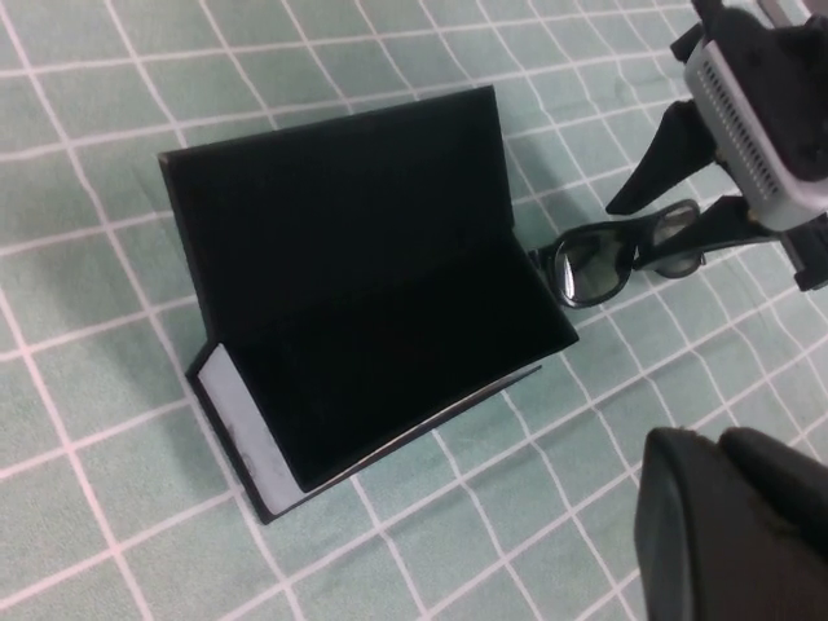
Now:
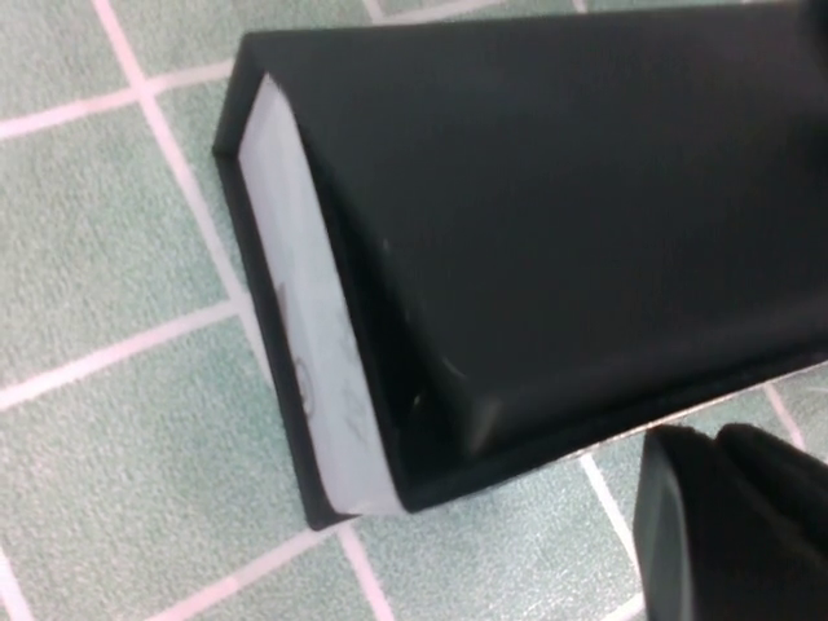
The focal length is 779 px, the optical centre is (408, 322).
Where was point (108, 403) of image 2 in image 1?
[137, 440]
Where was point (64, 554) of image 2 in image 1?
[120, 499]
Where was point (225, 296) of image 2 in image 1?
[185, 396]
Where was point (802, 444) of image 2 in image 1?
[455, 464]
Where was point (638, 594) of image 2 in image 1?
[371, 527]
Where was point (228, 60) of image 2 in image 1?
[185, 296]
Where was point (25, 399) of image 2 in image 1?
[104, 438]
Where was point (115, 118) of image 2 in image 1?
[138, 322]
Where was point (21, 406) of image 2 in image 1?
[102, 441]
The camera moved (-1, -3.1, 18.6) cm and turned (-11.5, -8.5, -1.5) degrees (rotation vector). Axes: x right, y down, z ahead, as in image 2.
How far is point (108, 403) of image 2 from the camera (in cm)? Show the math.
In image 1: (137, 440)
Lens distortion: small
Corrected for the turn = (137, 440) rotated by (11.5, 8.5, 1.5) degrees = (262, 276)
Parallax in x = 262 - 108 = 154 px
Pixels from centre = 262 - 408 = -146 px
Depth = (focal length * move right - pixels from centre * move ahead) / parallax = (779 * (-1) - (-146) * 18.6) / 154 = (-779 - (-2715.6)) / 154 = 1936.6 / 154 = 12.6 cm
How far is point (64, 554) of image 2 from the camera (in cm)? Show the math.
In image 1: (120, 499)
Lens distortion: small
Corrected for the turn = (120, 499) rotated by (11.5, 8.5, 1.5) degrees = (249, 330)
Parallax in y = 330 - 554 = -224 px
Pixels from centre = 330 - 322 = 8 px
Depth = (focal length * move down - pixels from centre * move ahead) / parallax = (779 * (-3.1) - 8 * 18.6) / (-224) = (-2414.9 - 148.8) / (-224) = -2563.7 / (-224) = 11.4 cm
